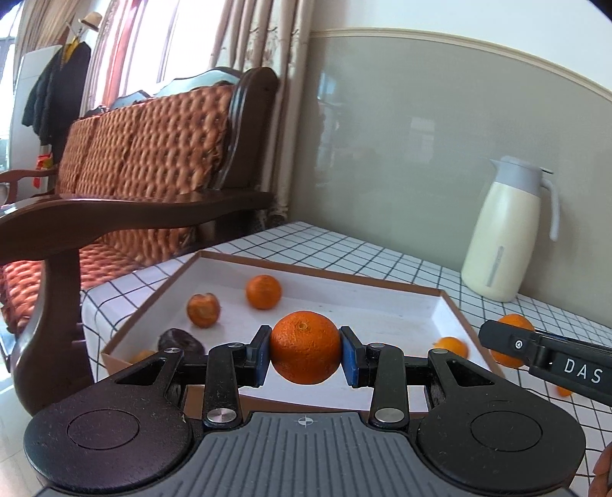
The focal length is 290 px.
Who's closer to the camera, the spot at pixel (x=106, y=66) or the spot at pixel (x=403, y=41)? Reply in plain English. Looks like the spot at pixel (x=403, y=41).
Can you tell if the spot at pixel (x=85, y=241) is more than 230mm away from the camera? yes
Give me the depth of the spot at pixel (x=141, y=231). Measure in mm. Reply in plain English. It's about 722mm away.
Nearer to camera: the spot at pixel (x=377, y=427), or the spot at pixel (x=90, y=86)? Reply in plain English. Going with the spot at pixel (x=377, y=427).
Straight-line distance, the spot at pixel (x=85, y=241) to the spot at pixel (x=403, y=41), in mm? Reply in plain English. I'd say 791mm.
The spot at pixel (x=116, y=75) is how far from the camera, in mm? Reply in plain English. Somewhere near 1236mm.
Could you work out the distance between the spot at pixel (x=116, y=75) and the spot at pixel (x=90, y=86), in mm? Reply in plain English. They're about 188mm apart.
